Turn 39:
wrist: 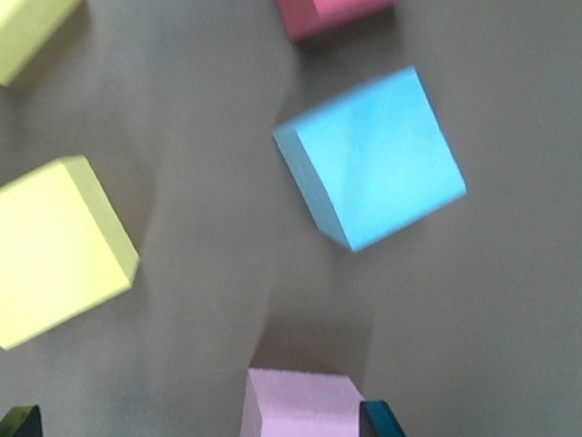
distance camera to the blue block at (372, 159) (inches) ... 9.5
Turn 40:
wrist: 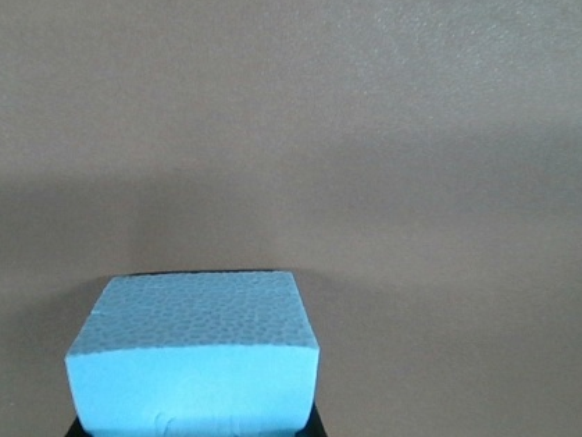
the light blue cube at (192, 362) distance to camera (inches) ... 4.7
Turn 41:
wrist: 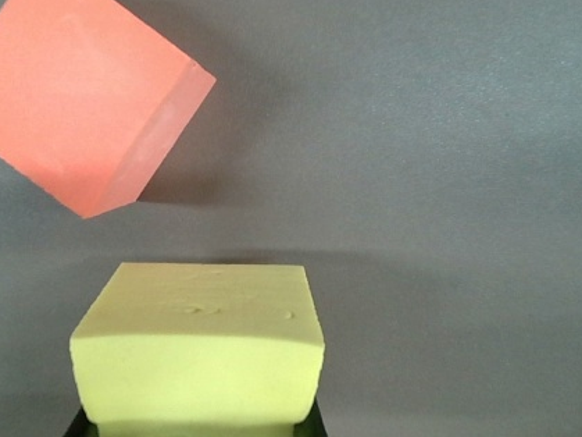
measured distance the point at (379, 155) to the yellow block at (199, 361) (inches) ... 5.0
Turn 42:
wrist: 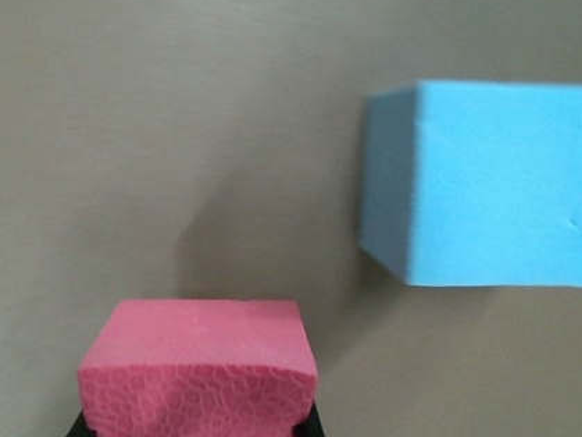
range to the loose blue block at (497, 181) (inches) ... 6.3
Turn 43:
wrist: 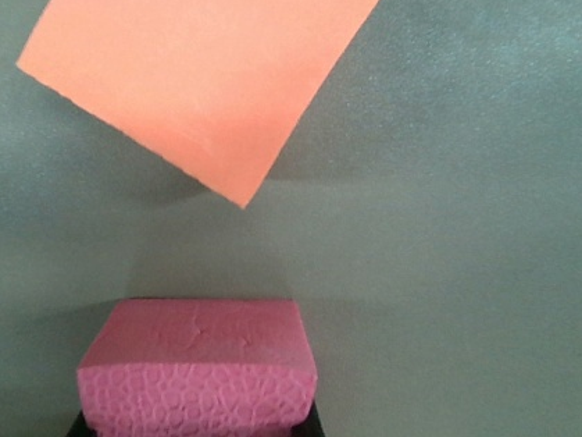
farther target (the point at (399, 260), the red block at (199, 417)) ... point at (399, 260)
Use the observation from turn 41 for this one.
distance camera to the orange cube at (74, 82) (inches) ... 6.3
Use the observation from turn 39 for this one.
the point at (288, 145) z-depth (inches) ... 10.5
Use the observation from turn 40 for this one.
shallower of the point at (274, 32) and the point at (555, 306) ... point at (274, 32)
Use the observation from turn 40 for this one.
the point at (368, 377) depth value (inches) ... 7.9
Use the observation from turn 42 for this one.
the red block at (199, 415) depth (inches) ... 5.1
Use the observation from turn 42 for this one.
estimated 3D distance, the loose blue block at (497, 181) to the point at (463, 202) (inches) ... 0.5
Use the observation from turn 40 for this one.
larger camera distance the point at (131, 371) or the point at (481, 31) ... point at (481, 31)
